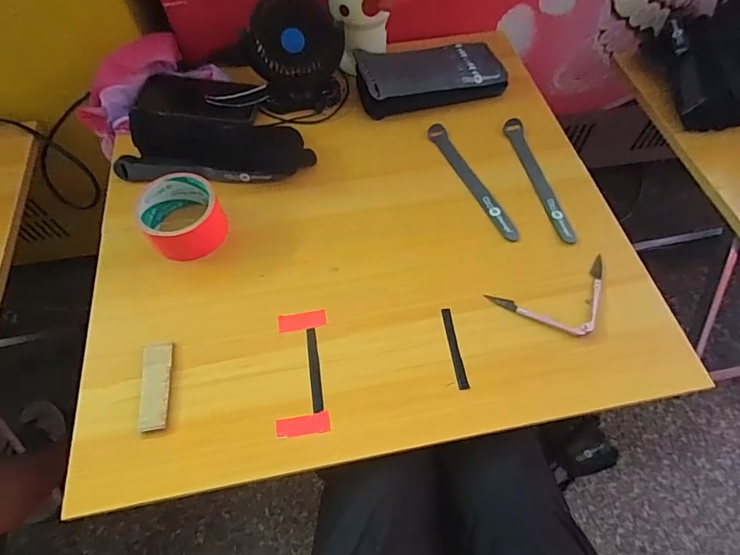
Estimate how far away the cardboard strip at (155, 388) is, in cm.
40.9
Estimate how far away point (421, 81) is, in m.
0.578
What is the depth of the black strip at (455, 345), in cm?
42.8
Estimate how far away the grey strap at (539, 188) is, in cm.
53.1
